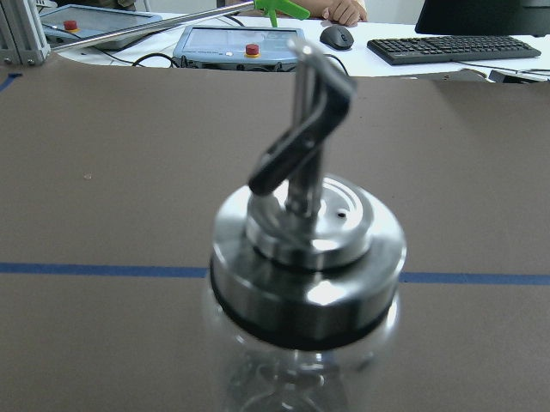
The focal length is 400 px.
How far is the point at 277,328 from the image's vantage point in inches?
4.34

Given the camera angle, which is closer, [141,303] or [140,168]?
[141,303]

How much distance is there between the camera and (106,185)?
37.8 cm

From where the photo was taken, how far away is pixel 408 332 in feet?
0.893

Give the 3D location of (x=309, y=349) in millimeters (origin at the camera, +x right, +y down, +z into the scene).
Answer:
(10, 42, 115)

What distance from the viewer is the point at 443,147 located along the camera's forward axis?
1.533ft

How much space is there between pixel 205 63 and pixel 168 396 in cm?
74.4

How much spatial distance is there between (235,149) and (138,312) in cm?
21.8

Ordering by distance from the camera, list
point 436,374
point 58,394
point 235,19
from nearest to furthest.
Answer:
point 58,394 < point 436,374 < point 235,19

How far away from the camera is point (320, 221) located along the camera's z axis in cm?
11.2

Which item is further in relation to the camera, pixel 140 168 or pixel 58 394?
pixel 140 168

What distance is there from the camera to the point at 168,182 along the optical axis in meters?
0.387

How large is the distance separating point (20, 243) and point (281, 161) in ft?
0.982

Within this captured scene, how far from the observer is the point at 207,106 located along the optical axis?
1.686 ft

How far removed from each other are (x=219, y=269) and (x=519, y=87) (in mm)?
672

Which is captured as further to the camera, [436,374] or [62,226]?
[62,226]

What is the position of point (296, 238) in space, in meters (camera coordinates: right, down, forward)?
(0.006, 0.009, 0.108)

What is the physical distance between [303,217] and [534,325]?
0.847ft

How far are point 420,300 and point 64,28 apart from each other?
98.9 centimetres

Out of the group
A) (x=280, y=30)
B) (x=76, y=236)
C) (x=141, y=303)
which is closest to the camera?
(x=141, y=303)

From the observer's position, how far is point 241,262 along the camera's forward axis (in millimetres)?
112

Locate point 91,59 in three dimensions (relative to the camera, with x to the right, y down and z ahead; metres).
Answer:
(-0.410, -0.323, 0.882)

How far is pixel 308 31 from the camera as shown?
1.110 metres
